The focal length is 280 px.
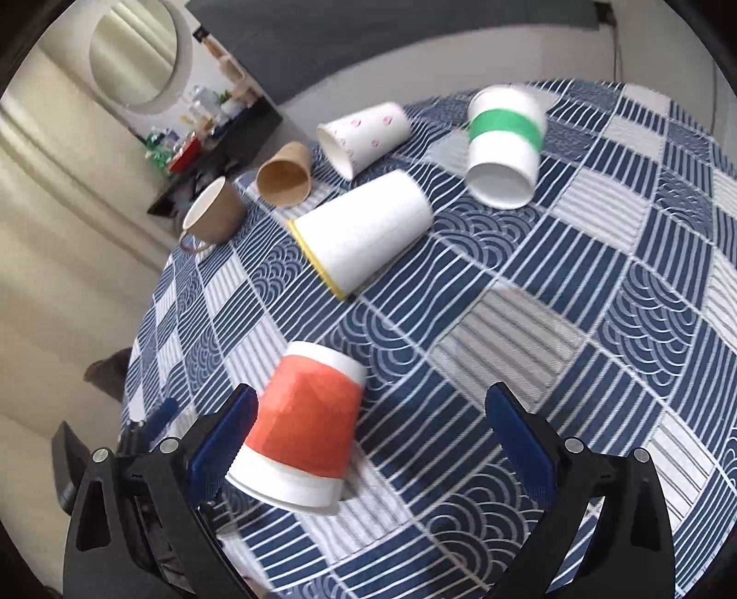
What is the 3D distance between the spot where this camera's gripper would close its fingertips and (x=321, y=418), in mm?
34

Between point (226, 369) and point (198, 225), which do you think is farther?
point (198, 225)

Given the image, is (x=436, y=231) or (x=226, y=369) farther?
(x=226, y=369)

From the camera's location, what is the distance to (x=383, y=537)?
132 mm

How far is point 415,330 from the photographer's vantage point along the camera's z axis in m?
0.19

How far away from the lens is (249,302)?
0.29 metres

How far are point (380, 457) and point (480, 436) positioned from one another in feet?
0.21

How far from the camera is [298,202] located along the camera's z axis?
0.34 meters

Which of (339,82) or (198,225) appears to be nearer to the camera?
(198,225)

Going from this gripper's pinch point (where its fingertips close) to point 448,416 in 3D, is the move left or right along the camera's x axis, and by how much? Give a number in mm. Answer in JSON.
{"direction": "right", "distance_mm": 47}

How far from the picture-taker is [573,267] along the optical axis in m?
0.15

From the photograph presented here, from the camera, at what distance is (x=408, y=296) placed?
0.672ft

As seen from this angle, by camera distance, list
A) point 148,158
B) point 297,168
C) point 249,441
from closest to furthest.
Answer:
point 249,441 < point 297,168 < point 148,158

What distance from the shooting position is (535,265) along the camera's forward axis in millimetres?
168

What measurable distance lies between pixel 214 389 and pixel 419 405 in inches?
8.63

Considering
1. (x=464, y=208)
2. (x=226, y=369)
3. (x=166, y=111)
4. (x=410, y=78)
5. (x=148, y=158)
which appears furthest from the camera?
(x=148, y=158)

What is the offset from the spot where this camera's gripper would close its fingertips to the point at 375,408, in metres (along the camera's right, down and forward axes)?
(0.004, 0.030, 0.049)

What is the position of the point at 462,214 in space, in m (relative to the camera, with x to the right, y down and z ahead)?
(0.077, -0.075, 0.215)

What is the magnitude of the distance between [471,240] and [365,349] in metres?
0.11

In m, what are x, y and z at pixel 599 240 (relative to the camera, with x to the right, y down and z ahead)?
(0.168, -0.047, 0.150)

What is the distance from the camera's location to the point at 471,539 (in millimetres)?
112

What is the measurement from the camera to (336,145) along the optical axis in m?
0.28

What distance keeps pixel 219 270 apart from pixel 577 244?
1.369ft

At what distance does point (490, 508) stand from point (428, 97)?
3.288ft

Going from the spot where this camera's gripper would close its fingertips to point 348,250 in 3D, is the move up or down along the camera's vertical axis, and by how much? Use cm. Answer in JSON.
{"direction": "up", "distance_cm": 7.3}

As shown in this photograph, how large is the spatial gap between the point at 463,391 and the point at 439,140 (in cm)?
26.3

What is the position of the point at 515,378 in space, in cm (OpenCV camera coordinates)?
(8.6, 4.2, 14.6)
